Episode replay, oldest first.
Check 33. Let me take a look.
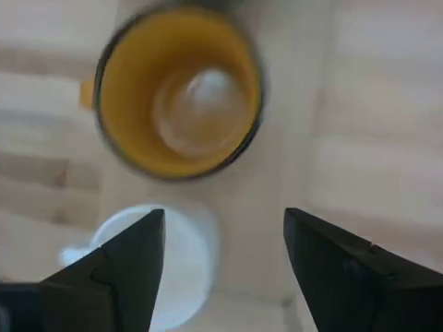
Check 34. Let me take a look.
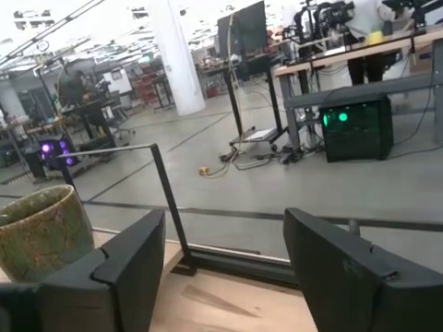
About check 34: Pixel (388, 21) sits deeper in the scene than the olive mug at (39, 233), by 2.347 m.
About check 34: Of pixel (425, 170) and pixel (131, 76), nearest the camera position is pixel (425, 170).
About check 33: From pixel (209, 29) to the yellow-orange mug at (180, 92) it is 0.100 m.
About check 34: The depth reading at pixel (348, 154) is 2.638 m.
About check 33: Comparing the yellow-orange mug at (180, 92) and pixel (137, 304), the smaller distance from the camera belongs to pixel (137, 304).
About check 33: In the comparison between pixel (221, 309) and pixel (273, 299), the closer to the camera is pixel (273, 299).
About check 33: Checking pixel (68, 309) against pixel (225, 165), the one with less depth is pixel (68, 309).
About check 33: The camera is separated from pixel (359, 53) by 0.309 m.
